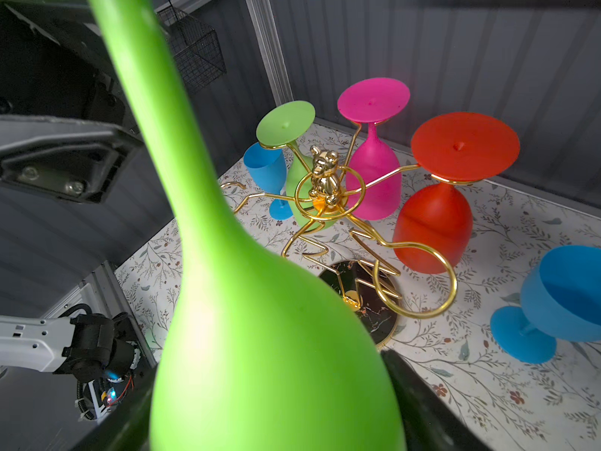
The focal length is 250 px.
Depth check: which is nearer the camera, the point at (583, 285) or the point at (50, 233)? the point at (583, 285)
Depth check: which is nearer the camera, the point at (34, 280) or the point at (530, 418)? the point at (530, 418)
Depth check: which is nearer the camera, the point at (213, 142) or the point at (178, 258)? the point at (178, 258)
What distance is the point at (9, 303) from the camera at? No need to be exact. 561mm
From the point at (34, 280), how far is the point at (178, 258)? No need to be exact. 347mm
